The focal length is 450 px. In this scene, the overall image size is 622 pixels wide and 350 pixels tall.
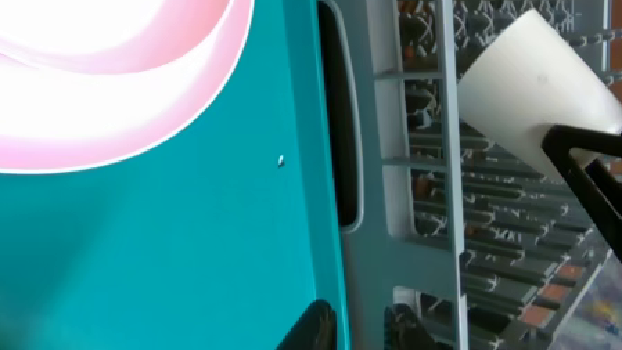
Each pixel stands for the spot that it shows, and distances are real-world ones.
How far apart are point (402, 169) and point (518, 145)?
0.071 meters

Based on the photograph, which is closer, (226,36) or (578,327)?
(226,36)

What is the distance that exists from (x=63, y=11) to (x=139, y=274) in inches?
4.96

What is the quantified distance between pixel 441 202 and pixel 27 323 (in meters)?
0.220

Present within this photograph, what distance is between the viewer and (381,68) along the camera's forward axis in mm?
264

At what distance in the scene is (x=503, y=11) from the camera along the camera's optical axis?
16.76 inches

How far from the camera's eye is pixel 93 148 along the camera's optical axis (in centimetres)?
20.5

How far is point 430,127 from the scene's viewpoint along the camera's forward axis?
10.27 inches

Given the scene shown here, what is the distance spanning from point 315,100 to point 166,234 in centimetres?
11.8

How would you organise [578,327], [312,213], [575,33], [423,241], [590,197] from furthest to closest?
1. [578,327]
2. [575,33]
3. [312,213]
4. [423,241]
5. [590,197]

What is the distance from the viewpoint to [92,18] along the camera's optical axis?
20.6 cm

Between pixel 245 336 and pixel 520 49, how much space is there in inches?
9.19

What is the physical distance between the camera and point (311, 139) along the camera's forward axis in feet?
0.964

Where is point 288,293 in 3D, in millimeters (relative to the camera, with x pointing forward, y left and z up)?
(303, 14, -79)

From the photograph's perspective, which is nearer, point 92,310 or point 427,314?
point 92,310

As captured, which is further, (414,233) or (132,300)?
(414,233)

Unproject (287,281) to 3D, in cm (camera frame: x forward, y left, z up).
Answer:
(30.2, 1.5, -7.0)

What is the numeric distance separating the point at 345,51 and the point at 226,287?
15.7 centimetres

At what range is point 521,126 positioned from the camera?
0.244m

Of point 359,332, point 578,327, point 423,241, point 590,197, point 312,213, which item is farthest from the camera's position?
point 578,327

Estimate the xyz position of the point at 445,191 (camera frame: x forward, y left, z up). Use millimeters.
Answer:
(261, -80, -10)

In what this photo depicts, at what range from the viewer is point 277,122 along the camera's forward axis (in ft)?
0.931

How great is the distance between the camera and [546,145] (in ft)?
0.768
